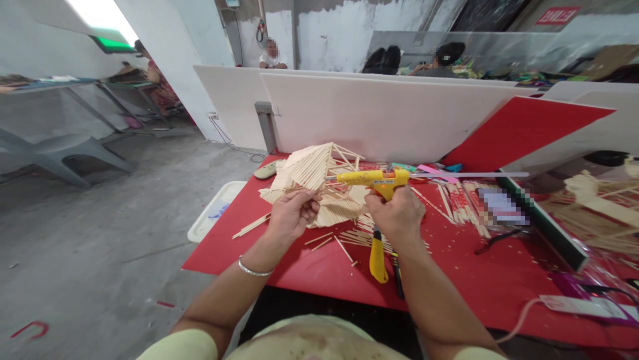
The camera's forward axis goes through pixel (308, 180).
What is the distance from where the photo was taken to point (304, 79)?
0.421 meters

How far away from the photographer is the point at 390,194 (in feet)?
0.820

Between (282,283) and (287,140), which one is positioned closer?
(282,283)

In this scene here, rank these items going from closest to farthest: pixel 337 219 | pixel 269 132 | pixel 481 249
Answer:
pixel 337 219
pixel 481 249
pixel 269 132

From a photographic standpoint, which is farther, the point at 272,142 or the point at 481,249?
the point at 272,142

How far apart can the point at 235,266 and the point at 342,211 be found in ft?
0.777

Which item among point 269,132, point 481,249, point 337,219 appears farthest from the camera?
point 269,132

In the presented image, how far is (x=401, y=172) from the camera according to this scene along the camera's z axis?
0.226 meters

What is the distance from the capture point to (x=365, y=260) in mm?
394

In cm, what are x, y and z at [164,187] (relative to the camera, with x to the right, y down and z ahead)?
(-139.1, 9.0, 151.6)

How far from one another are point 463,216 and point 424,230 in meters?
0.164

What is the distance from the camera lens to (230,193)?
3.307ft

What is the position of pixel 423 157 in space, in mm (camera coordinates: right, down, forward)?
(476, -126, 651)

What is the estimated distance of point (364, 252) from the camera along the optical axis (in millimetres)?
410

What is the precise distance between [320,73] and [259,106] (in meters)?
0.240

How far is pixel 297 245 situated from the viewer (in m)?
0.419

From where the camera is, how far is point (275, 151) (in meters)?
0.736

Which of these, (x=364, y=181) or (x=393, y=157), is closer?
(x=364, y=181)

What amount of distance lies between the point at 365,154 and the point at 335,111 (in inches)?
10.99

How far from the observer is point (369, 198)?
0.264 meters

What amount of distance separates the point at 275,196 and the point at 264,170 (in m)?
0.286

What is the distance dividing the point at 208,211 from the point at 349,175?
95.8 centimetres

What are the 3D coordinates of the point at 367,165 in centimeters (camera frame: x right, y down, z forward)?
(25.3, -8.2, 67.3)
